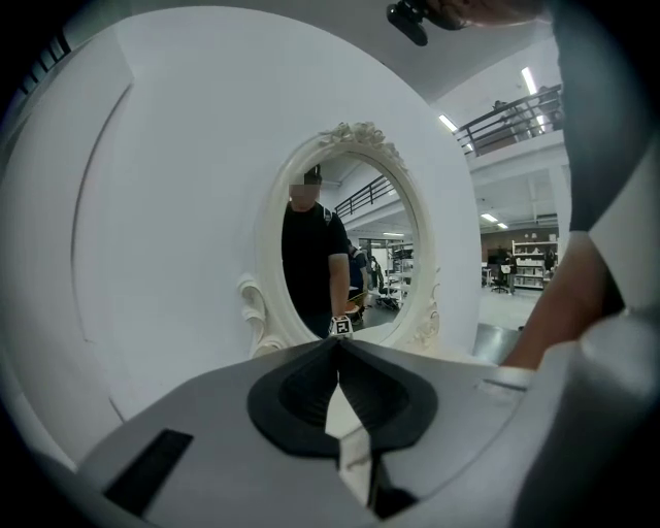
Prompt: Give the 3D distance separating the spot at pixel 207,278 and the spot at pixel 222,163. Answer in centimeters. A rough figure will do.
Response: 25 centimeters

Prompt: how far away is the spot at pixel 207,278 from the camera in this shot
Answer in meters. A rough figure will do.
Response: 0.27 meters

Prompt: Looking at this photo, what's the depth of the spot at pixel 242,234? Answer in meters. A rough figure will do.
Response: 0.29 meters

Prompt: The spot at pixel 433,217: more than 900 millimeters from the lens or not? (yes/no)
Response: no

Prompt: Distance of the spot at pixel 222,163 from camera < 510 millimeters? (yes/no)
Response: yes

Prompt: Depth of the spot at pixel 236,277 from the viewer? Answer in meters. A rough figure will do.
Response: 0.29 meters

